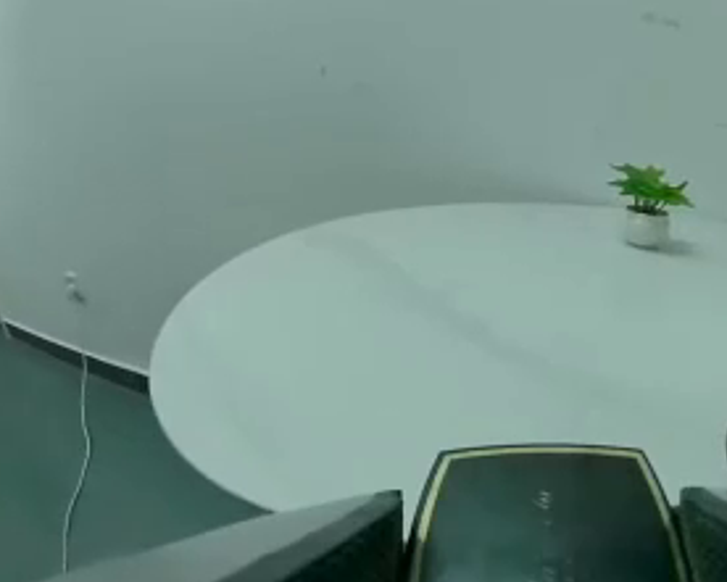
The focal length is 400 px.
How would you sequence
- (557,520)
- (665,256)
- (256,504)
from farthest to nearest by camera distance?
(665,256) → (256,504) → (557,520)

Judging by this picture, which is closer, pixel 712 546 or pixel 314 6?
pixel 712 546

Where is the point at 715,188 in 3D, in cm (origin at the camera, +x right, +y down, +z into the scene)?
(56.0, -18.5, 46.7)

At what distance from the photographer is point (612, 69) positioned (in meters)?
0.49

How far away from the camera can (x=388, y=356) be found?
0.28m

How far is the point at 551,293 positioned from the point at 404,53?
54.3 centimetres

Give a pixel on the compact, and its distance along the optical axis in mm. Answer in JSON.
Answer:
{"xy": [543, 562], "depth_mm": 77}

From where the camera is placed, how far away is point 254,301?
0.39 meters

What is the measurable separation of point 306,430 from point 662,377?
0.22m

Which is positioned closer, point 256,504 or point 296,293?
point 256,504

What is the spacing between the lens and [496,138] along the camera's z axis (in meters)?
0.63

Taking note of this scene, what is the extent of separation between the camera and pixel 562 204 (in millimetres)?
614

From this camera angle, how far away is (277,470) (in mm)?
204

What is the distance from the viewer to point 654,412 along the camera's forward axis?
175 millimetres

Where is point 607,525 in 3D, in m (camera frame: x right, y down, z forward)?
(0.056, 0.061, 0.078)

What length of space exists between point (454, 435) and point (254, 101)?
84.3cm

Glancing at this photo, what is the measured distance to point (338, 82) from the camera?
73.4 cm

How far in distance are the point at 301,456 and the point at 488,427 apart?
9.8 cm
